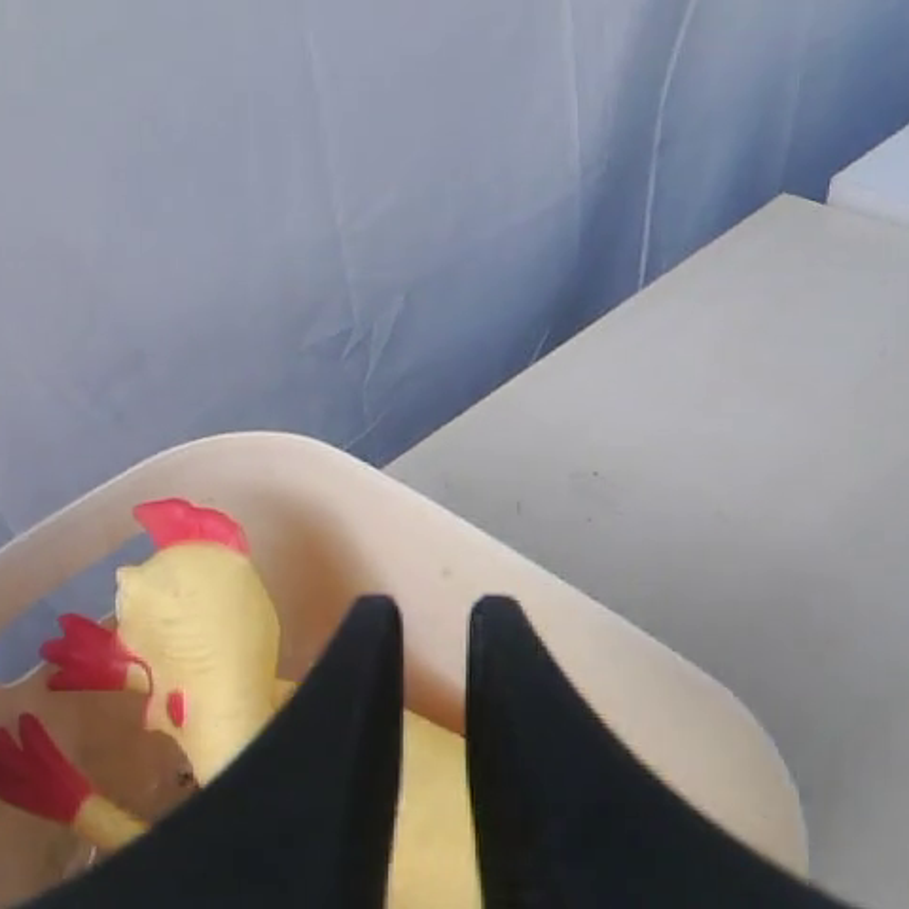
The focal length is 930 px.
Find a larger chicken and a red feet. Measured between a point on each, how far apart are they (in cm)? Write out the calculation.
Larger chicken: at (192, 644), depth: about 28.4 cm
Red feet: at (27, 775), depth: about 30.7 cm
Gap across the image: about 7.6 cm
Depth gap = 30.7 - 28.4 = 2.3 cm
Straight-line distance = sqrt(gap across the image^2 + depth gap^2) = sqrt(7.6^2 + 2.3^2) = 7.9 cm
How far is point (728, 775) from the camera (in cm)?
24.9
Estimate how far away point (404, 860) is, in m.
0.288
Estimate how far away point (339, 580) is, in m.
0.357
